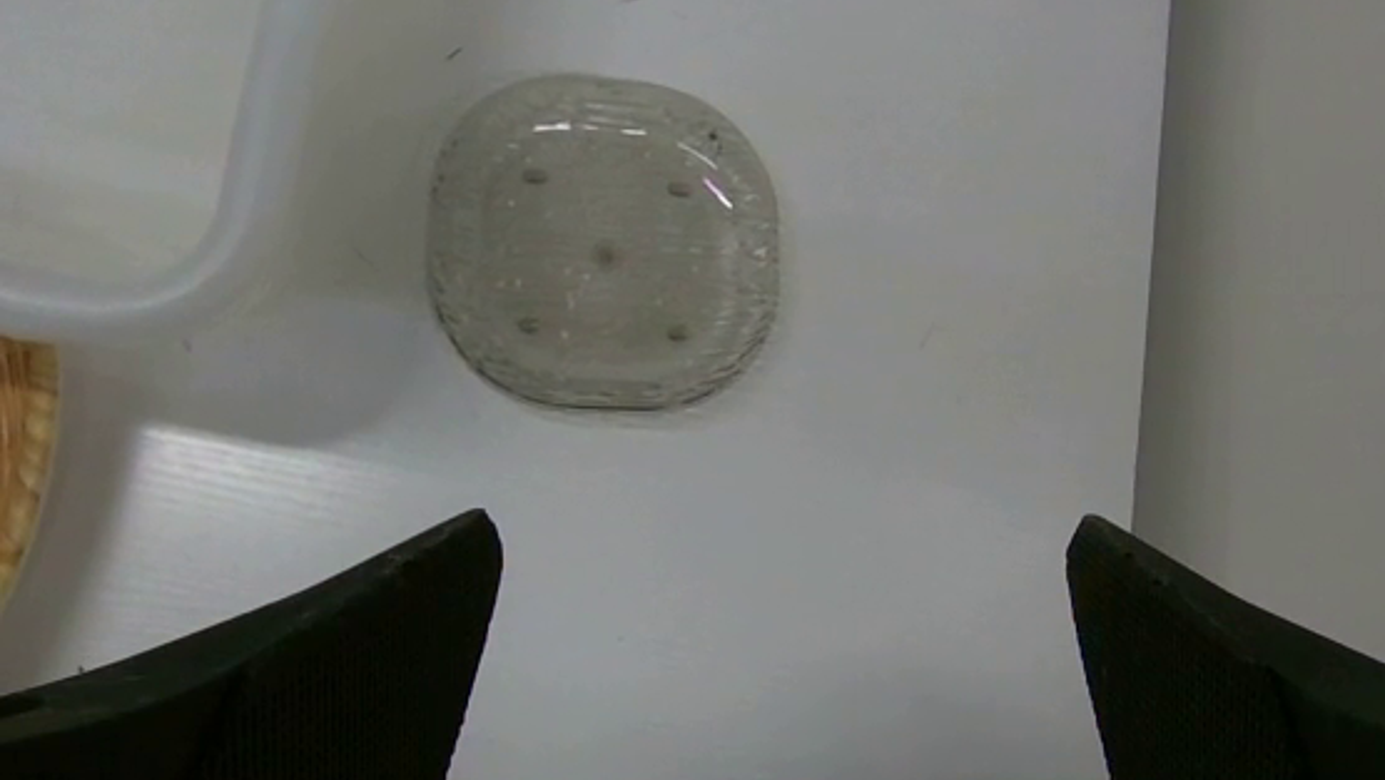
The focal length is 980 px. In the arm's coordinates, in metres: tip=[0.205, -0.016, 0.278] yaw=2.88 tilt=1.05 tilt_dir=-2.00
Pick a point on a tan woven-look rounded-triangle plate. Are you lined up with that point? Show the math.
Tan woven-look rounded-triangle plate: at (31, 377)
Spot straight below the gripper: (628, 552)
Gap right in the picture ≈ -0.206 m
Gap up in the picture ≈ 0.057 m
Picture right, in the arm's axes = (cos(yaw), sin(yaw)) = (cos(2.88), sin(2.88)) = (-0.966, 0.259)
Picture up, in the arm's axes = (-sin(yaw), cos(yaw)) = (-0.259, -0.966)
Move = gap right × picture right + gap up × picture up = -0.206 × (-0.966, 0.259) + 0.057 × (-0.259, -0.966) = (0.184, -0.108) m
New position = tip + move = (0.205, -0.016) + (0.184, -0.108) = (0.389, -0.124) m
Length of the move = √(0.184² + (-0.108)²) = 0.213 m
Lined up (within 0.02 m)? 0.213 ≥ 0.02, so no
